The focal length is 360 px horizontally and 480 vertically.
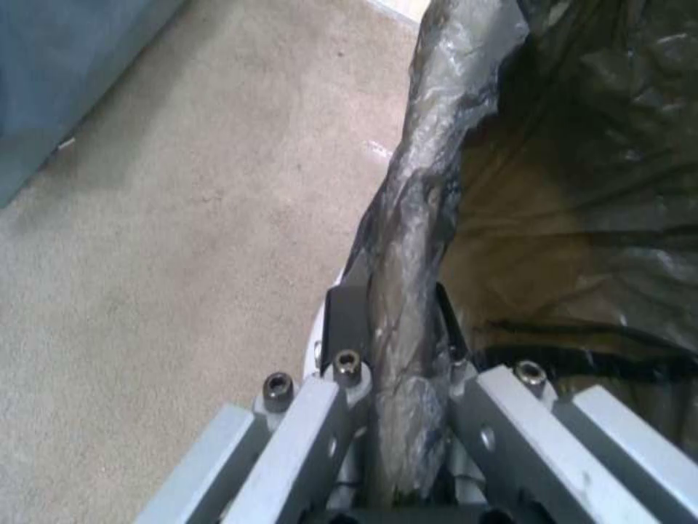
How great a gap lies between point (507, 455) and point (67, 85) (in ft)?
1.497

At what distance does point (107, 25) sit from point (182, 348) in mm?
288

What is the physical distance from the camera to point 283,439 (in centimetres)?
7.9

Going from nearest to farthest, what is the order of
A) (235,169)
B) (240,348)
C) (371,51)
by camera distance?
(240,348) → (235,169) → (371,51)

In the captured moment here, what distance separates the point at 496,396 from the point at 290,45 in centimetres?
74.4

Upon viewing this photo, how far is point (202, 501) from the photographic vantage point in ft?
0.236

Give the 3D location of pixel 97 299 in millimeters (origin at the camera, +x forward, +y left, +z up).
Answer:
(408, 287, -26)

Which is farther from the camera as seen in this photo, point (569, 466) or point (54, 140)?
point (54, 140)

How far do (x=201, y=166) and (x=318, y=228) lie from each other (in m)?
0.187

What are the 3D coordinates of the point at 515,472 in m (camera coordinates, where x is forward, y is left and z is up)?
(0.080, -0.038, -0.034)

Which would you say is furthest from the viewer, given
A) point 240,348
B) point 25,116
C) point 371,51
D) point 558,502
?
point 371,51

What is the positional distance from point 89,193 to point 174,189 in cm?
10.1

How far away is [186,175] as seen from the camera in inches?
20.36

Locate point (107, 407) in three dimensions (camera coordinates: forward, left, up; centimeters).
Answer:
(36.5, 24.5, -10.6)

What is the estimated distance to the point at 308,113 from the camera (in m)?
0.644

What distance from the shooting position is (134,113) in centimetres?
53.3

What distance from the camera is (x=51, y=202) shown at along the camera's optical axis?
0.439 metres

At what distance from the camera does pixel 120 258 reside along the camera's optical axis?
0.436 m

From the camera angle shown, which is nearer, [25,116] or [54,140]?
[25,116]

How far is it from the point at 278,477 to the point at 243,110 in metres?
0.604

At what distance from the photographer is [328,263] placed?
0.517m

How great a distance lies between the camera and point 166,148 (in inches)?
20.71

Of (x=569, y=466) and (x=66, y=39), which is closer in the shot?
(x=569, y=466)
